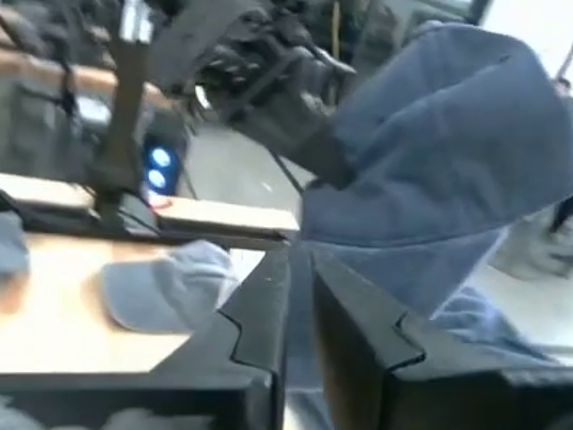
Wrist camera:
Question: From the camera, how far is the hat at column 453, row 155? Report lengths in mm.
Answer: Approximately 221mm

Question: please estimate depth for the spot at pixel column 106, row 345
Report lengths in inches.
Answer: Approximately 23.0in

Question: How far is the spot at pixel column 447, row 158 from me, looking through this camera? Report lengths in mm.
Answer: Approximately 223mm

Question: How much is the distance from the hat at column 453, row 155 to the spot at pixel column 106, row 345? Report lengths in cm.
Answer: Approximately 51.0cm

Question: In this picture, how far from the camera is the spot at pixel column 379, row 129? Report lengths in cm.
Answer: Approximately 24.7cm

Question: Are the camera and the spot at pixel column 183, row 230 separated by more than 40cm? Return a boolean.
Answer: True

